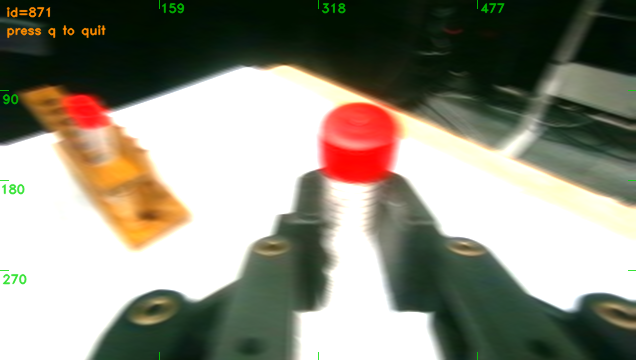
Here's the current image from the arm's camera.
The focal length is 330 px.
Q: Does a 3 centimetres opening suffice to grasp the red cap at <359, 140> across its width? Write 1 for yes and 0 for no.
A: 1
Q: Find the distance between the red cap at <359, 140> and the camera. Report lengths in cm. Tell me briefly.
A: About 6.5 centimetres from the camera.
